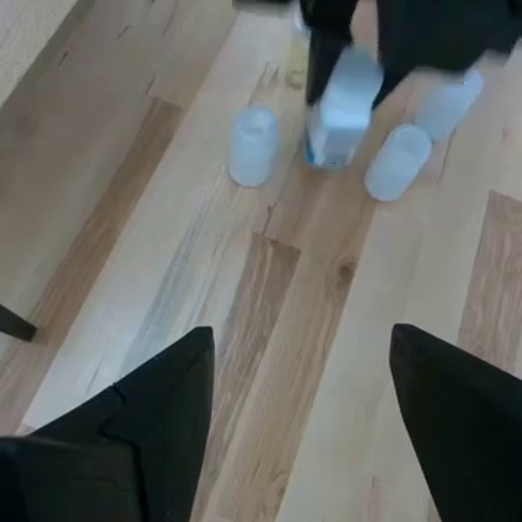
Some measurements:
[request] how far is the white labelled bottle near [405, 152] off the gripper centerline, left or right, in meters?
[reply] Right by 0.092 m.
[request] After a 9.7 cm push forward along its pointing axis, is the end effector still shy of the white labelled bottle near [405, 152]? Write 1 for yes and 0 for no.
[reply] 1
